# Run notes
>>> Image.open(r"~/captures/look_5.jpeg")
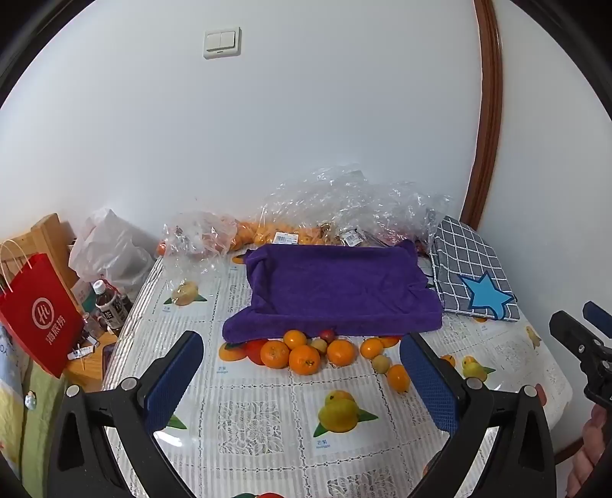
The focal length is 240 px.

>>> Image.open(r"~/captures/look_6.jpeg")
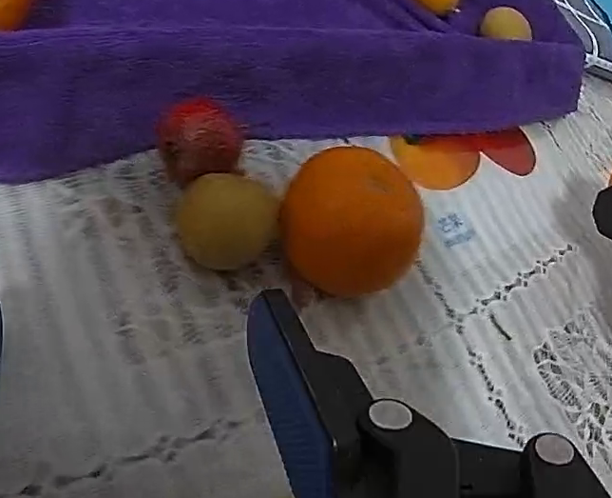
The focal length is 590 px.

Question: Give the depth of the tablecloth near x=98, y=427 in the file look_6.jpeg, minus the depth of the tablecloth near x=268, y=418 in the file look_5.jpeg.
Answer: -13.3 cm

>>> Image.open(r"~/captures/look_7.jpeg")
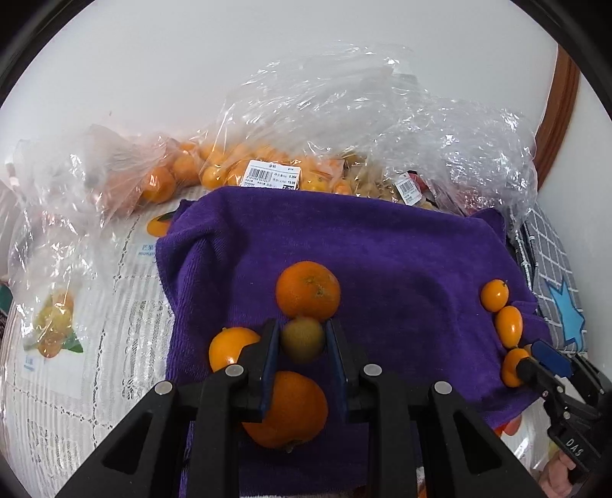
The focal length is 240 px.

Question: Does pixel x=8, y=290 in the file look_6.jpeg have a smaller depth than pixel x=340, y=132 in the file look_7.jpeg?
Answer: Yes

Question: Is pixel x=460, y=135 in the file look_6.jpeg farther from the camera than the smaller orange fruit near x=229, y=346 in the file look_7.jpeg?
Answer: Yes

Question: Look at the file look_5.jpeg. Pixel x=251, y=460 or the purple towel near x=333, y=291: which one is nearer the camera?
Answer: Pixel x=251, y=460

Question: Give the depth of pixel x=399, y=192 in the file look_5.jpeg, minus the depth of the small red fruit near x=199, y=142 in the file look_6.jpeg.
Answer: 31.6 cm

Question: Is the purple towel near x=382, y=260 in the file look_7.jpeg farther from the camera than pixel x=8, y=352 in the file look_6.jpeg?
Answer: Yes

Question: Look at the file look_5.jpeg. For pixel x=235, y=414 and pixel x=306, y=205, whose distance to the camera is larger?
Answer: Pixel x=306, y=205

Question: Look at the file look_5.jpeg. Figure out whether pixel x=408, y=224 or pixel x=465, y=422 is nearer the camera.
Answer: Pixel x=465, y=422

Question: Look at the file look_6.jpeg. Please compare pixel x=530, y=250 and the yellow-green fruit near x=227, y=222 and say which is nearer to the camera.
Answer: The yellow-green fruit near x=227, y=222

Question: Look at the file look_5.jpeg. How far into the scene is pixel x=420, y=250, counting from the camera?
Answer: About 57.0 cm

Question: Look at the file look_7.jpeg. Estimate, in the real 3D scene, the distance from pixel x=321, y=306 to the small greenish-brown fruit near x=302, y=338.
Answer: About 3.5 cm

